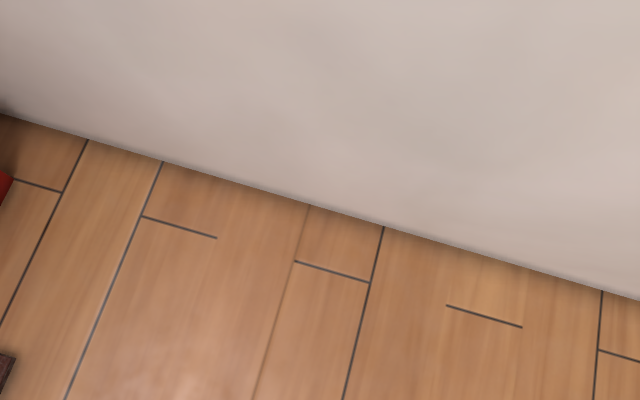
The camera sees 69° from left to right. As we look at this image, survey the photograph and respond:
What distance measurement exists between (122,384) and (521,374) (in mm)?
613

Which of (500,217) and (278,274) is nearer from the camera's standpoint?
(500,217)

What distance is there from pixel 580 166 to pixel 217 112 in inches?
15.39

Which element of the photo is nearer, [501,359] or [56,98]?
[56,98]

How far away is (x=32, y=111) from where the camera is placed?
2.410ft

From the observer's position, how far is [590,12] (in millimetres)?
280

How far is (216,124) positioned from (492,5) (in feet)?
1.24

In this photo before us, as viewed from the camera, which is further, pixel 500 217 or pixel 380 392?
pixel 380 392

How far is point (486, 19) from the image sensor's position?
30.8cm

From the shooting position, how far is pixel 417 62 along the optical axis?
36.8cm

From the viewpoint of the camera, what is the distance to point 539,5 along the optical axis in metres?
0.29

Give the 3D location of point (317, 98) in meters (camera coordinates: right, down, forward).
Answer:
(-0.002, -0.100, 0.461)

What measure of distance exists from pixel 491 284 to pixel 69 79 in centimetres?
69.5

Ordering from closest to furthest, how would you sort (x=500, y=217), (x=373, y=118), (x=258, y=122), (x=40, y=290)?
1. (x=373, y=118)
2. (x=258, y=122)
3. (x=500, y=217)
4. (x=40, y=290)

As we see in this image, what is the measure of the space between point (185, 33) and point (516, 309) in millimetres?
660

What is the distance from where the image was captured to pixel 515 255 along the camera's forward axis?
2.468ft

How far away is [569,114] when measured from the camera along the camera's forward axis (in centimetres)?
37.7

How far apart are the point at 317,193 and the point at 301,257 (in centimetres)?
11.3

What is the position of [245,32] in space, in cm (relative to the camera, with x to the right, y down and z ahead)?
(-6.2, -14.0, 39.2)

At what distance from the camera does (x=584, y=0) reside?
0.27m

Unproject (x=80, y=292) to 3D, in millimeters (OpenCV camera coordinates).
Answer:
(-367, 142, 718)

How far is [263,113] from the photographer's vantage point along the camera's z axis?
0.52 metres

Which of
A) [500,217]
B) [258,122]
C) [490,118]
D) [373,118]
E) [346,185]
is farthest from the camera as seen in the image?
[346,185]
